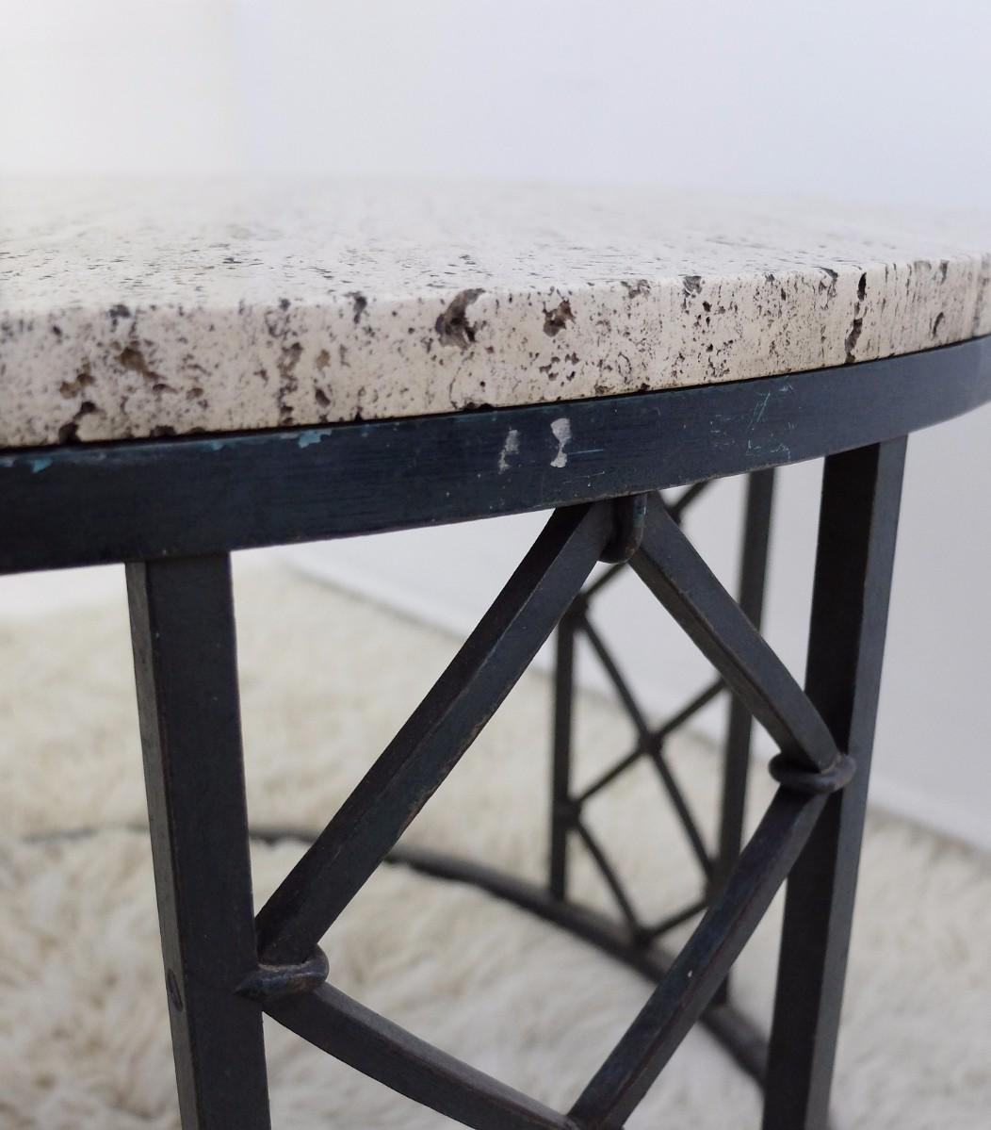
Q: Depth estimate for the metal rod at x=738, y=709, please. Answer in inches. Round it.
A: 43 inches
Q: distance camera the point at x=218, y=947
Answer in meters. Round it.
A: 0.69 meters
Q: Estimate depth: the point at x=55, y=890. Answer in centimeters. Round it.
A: 124 centimeters
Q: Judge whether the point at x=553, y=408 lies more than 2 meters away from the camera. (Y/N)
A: N
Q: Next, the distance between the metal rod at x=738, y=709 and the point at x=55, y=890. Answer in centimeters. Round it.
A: 50 centimeters
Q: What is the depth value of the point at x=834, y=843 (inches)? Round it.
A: 33 inches
